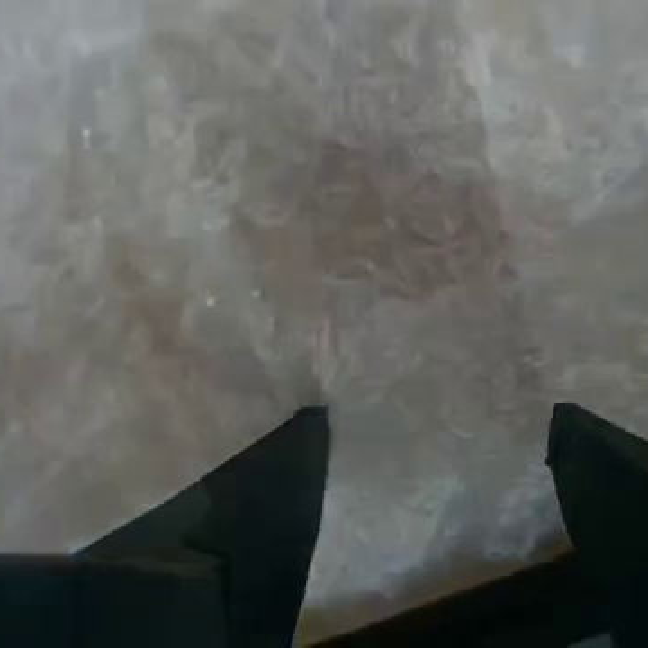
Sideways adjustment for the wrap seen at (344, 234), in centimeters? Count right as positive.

-1.6

